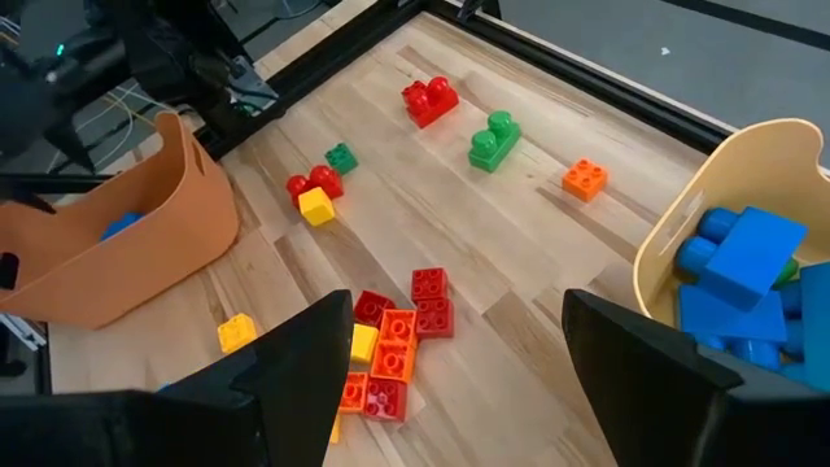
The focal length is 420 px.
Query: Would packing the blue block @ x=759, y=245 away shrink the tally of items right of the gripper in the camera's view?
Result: yes
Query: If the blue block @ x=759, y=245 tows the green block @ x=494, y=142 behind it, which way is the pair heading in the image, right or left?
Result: right
